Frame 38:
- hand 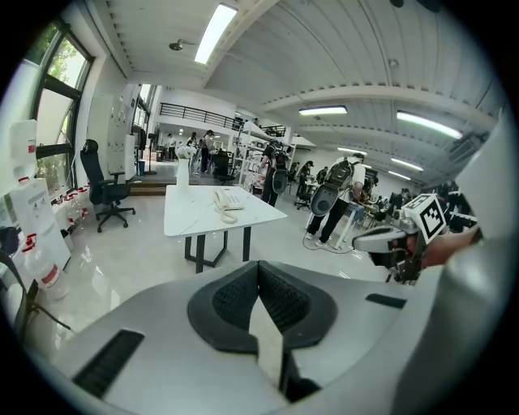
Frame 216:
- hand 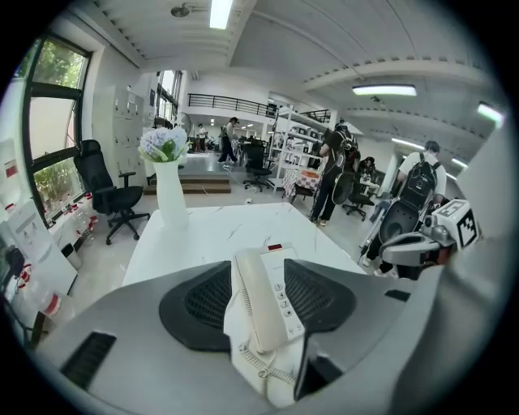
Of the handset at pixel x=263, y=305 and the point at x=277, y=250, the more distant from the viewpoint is the point at x=277, y=250.
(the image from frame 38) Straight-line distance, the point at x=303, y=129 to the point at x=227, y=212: 528 cm.
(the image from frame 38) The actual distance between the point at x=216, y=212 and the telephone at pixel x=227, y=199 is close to 13 cm.
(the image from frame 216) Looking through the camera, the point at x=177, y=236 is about 36 cm away.
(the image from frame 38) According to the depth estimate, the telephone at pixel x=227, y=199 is 76 cm from the camera.
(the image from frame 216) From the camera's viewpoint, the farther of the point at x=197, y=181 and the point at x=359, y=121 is the point at x=359, y=121.
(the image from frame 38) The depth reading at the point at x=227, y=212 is 67 cm.
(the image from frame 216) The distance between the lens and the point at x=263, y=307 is 18 cm.
